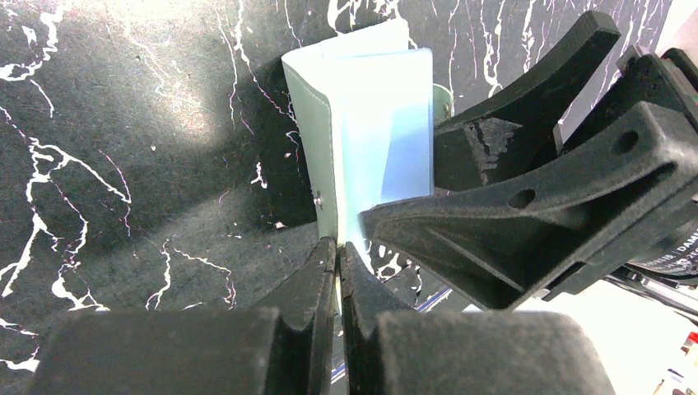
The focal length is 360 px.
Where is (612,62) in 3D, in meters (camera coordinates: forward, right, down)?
(0.416, 0.320, -0.165)

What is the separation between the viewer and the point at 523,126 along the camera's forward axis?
168 millimetres

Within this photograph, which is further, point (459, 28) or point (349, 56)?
point (459, 28)

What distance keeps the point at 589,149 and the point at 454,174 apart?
8.8 cm

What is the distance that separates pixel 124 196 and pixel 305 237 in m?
0.106

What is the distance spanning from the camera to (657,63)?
0.117 m

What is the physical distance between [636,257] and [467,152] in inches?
3.29

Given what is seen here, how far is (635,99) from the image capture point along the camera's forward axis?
0.122 meters

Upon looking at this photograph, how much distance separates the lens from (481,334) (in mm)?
32

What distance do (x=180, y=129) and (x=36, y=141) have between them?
51 millimetres

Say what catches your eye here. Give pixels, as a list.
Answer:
- card holder (309, 140)

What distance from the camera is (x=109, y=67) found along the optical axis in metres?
0.136

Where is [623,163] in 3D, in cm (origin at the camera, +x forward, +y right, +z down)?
(9.7, 7.7, -1.0)

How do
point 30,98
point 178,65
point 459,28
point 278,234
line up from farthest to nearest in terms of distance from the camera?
point 459,28 > point 278,234 > point 178,65 > point 30,98

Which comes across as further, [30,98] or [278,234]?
[278,234]

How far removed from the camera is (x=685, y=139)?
9.1 cm

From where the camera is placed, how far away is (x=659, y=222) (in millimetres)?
108

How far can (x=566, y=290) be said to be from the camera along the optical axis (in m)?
0.150
